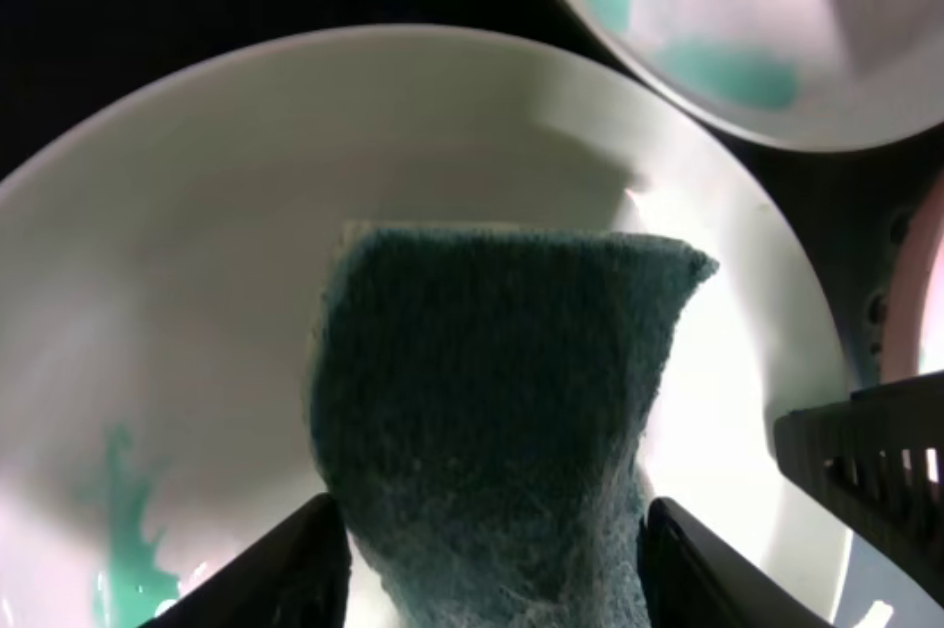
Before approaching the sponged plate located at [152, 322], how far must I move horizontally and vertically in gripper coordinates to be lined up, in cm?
Left 5.9 cm, then up 2.8 cm

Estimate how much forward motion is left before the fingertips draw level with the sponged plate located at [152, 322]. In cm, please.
1.9 cm

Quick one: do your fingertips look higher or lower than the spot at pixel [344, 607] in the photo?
Higher

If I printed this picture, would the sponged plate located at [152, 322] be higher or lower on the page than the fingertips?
Higher

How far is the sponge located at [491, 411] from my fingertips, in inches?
0.9 in

